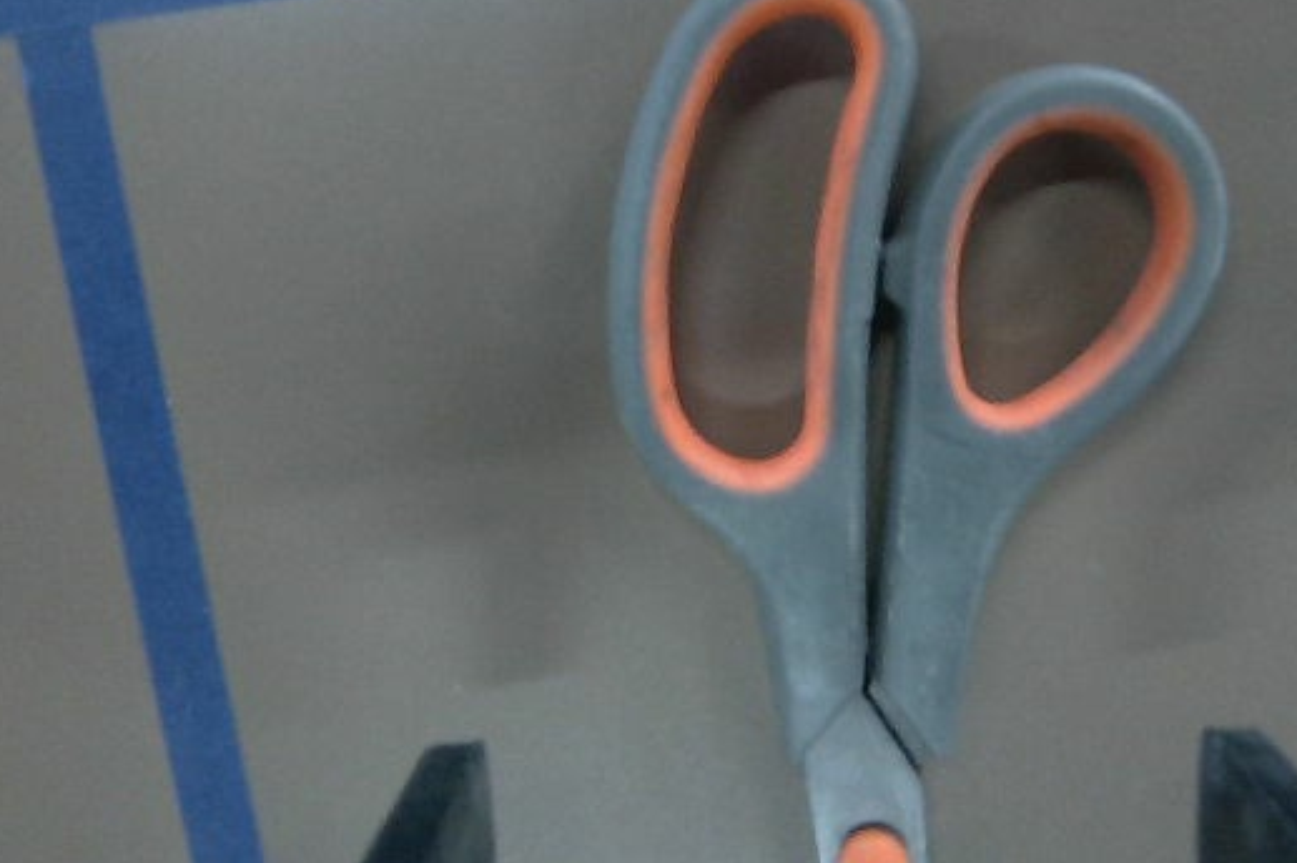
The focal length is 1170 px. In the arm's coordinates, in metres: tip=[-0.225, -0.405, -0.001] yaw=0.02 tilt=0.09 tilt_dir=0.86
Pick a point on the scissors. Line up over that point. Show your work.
Scissors: at (864, 681)
Going straight down, the gripper lands at: (836, 766)
Offset right in the image ≈ 0.003 m
Offset up in the image ≈ 0.013 m
Image right, in the arm's axes = (cos(yaw), sin(yaw)) = (cos(0.02), sin(0.02)) = (1.000, 0.020)
Image up, in the arm's axes = (-sin(yaw), cos(yaw)) = (-0.020, 1.000)
Move = offset right · image right + offset up · image up = 0.003 · (1.000, 0.020) + 0.013 · (-0.020, 1.000) = (0.003, 0.013) m
Goal = tip + move = (-0.225, -0.405) + (0.003, 0.013) = (-0.222, -0.392) m
Length of the move = √(0.003² + 0.013²) = 0.013 m
Lined up already (within 0.02 m)? 0.013 < 0.02, so yes
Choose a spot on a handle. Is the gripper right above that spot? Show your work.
Handle: at (786, 508)
Going straight down, the gripper lands at: (836, 766)
Offset right in the image ≈ -0.007 m
Offset up in the image ≈ 0.038 m
Image right, in the arm's axes = (cos(yaw), sin(yaw)) = (cos(0.02), sin(0.02)) = (1.000, 0.020)
Image up, in the arm's axes = (-sin(yaw), cos(yaw)) = (-0.020, 1.000)
Move = offset right · image right + offset up · image up = -0.007 · (1.000, 0.020) + 0.038 · (-0.020, 1.000) = (-0.008, 0.038) m
Goal = tip + move = (-0.225, -0.405) + (-0.008, 0.038) = (-0.233, -0.367) m
Length of the move = √((-0.008)² + 0.038²) = 0.039 m
Lined up (within 0.02 m)? 0.039 ≥ 0.02, so no
